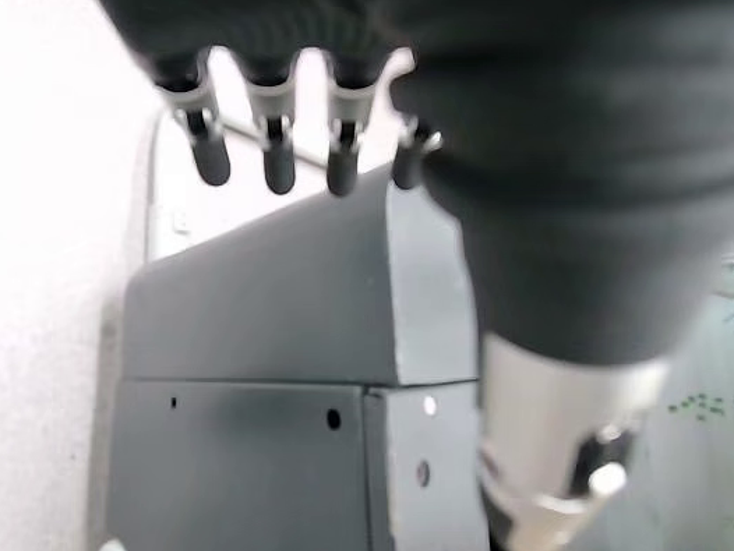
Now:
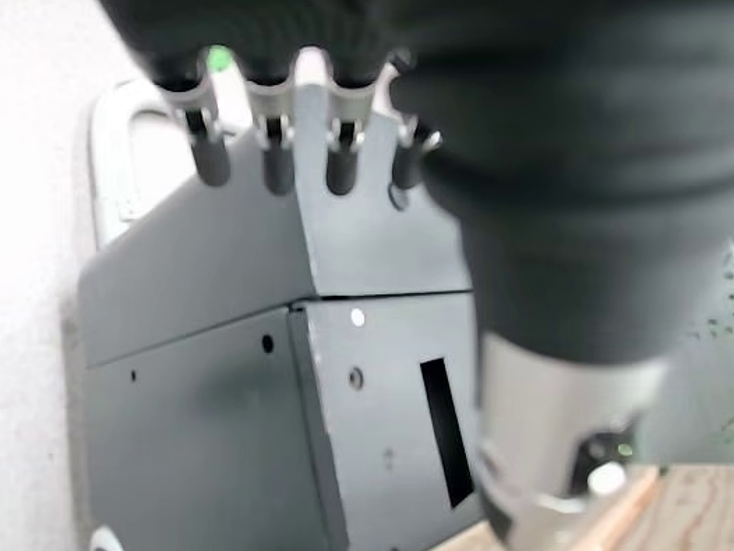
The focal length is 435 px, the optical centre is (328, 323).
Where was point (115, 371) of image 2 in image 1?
[154, 392]
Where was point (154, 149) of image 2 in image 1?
hidden
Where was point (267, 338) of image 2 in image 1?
[333, 413]
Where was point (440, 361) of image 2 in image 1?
hidden
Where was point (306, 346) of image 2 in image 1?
[379, 436]
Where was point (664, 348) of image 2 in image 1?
on the gripper
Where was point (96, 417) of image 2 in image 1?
[127, 431]
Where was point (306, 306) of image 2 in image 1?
[385, 394]
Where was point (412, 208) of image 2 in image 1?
hidden
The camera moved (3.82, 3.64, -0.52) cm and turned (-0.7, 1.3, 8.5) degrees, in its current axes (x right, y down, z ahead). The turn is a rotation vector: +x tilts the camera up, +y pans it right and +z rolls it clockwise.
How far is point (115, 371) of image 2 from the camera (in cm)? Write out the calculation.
In image 1: (154, 392)
Lens distortion: small
With the camera's turn undone = (154, 392) rotated by (0.7, -1.3, -8.5) degrees = (155, 413)
Parallax in y = 413 − 371 = 42 px
Pixels from centre = 413 − 323 = 90 px
Depth = (focal length × move down − pixels from centre × move ahead) ÷ parallax = (435 × 3.64 − 90 × (-0.52)) ÷ 42 = (1583.4 − (-46.8)) ÷ 42 = 1630.2 ÷ 42 = 38.8 cm
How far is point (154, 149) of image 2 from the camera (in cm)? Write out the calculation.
In image 1: hidden, so can't triangulate
Depth ≈ 66.1 cm
